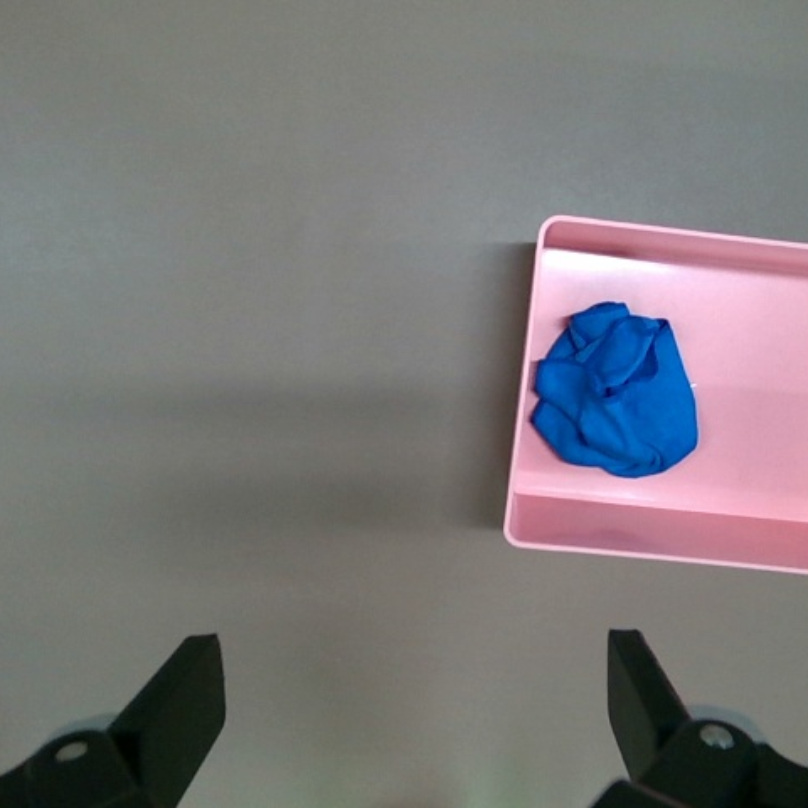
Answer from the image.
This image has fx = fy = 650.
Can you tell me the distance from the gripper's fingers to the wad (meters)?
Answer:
0.410 m
